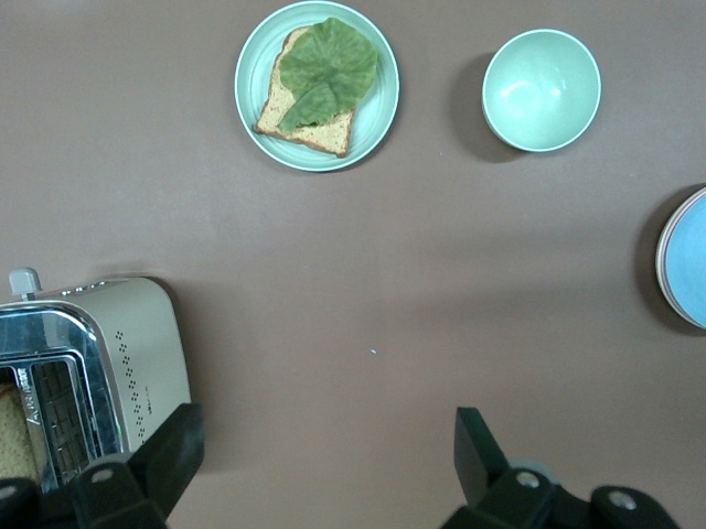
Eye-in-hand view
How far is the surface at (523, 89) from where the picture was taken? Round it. 0.52 m.
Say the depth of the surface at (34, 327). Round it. 0.39 m.
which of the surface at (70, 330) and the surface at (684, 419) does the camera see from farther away The surface at (684, 419).
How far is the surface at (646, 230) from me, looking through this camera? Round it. 0.55 m.
